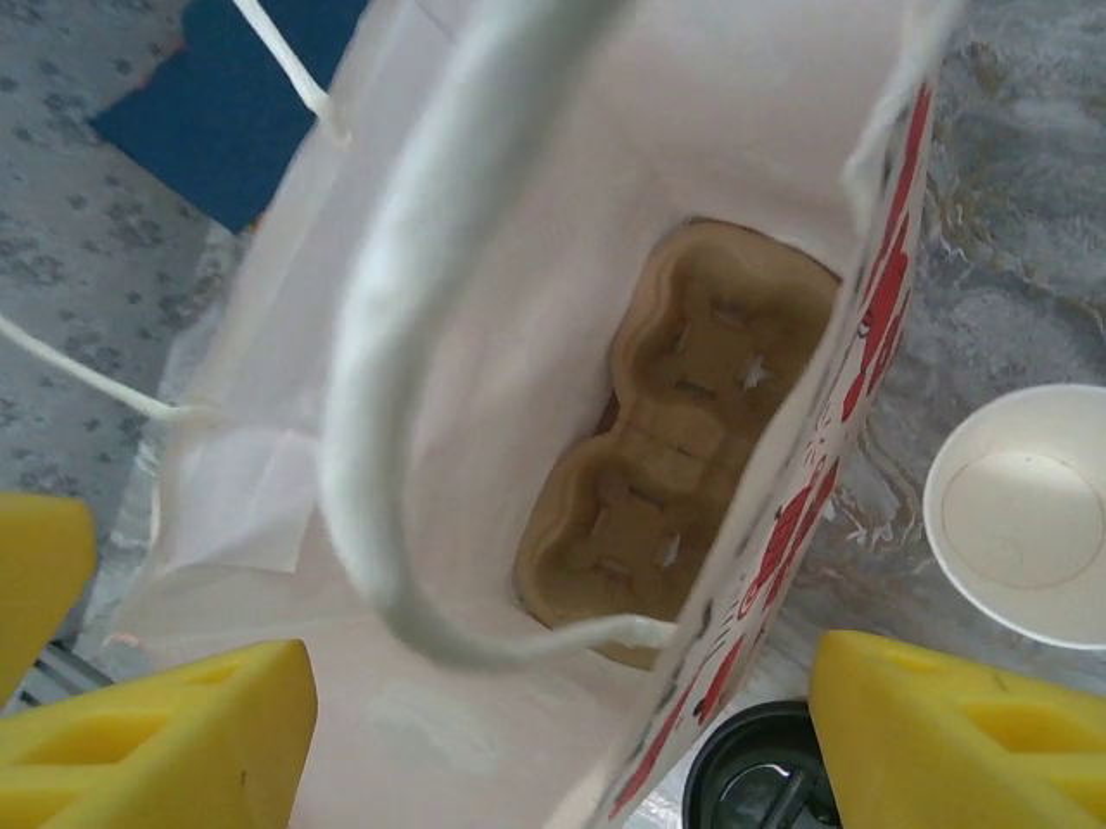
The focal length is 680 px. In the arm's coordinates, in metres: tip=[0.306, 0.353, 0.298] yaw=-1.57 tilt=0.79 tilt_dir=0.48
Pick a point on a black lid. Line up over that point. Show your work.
Black lid: pixel (757, 772)
Spot straight below the gripper: (798, 599)
Gap right in the picture ≈ -0.007 m
Gap up in the picture ≈ -0.057 m
Picture right, in the arm's axes = (cos(yaw), sin(yaw)) = (cos(-1.57), sin(-1.57)) = (0.001, -1.000)
Picture up, in the arm's axes = (-sin(yaw), cos(yaw)) = (1.000, 0.001)
Move = gap right × picture right + gap up × picture up = -0.007 × (0.001, -1.000) + (-0.057) × (1.000, 0.001) = (-0.057, 0.007) m
Target = tip + move = (0.306, 0.353) + (-0.057, 0.007) = (0.249, 0.360) m
Distance to move = √((-0.057)² + 0.007²) = 0.057 m
Already lined up (within 0.02 m)? 0.057 ≥ 0.02, so no
